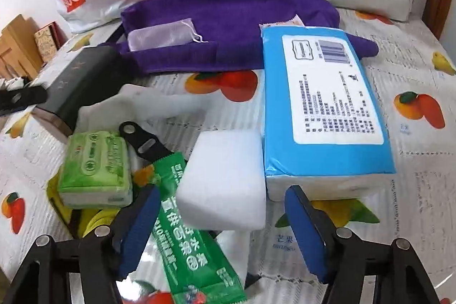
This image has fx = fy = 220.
Viewed in portrait after an anticlockwise quarter-turn, does the blue tissue packet at 327,143 lie toward the bottom or top?
=> top
Once the photo is flipped top to bottom, which side of the frame holds the blue tissue packet at 327,143, left or right?
=> right
